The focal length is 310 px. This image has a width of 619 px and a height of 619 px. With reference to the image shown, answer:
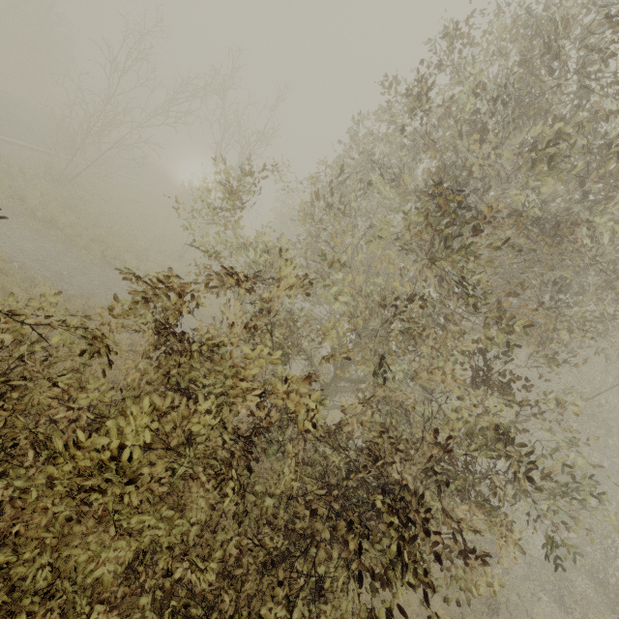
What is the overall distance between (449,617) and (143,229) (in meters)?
21.1

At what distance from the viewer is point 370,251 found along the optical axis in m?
5.61

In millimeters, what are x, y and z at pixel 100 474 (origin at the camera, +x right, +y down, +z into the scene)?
(-1837, 1447, 2715)

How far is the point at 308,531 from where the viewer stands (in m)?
4.46

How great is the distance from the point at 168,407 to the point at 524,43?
7156 millimetres

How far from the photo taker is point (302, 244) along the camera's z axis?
7.73 metres

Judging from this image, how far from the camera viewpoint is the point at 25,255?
10.5 meters

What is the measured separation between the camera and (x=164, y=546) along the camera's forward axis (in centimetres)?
324

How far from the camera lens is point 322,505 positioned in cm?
340

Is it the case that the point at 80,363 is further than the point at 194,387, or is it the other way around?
the point at 80,363

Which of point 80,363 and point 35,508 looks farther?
point 80,363

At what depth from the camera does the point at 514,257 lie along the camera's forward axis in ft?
13.8

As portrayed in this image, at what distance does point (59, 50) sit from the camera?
27469mm

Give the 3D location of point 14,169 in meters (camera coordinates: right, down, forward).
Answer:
(-12.78, -6.04, 13.38)

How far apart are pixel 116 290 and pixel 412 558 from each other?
13.3m

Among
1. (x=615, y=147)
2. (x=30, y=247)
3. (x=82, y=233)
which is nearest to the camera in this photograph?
(x=615, y=147)

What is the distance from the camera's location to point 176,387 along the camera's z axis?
4.14 metres

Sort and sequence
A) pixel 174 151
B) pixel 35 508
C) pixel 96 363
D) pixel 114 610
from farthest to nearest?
1. pixel 174 151
2. pixel 96 363
3. pixel 114 610
4. pixel 35 508

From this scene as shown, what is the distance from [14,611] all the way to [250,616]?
2434 mm

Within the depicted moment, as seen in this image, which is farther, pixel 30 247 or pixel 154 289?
pixel 30 247

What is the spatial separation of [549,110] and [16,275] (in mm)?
13651
